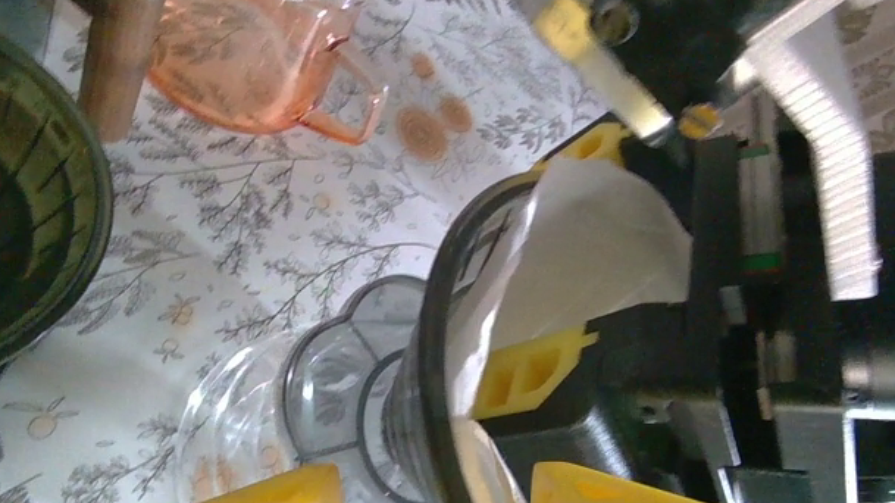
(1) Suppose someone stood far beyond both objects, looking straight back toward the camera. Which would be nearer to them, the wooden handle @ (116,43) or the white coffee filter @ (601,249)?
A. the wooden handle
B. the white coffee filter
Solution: A.
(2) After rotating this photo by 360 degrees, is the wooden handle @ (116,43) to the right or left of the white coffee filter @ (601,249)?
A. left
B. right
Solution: A.
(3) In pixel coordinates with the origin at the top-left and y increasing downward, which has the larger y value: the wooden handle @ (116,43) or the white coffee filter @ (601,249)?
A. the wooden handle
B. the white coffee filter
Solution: B.
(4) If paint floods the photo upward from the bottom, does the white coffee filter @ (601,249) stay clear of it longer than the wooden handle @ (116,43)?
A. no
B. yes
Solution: A.
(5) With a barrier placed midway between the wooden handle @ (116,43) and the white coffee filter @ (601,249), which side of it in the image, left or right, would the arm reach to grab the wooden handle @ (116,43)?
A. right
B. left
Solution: B.
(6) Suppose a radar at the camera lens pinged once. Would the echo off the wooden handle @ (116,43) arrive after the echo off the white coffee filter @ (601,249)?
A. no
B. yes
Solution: B.
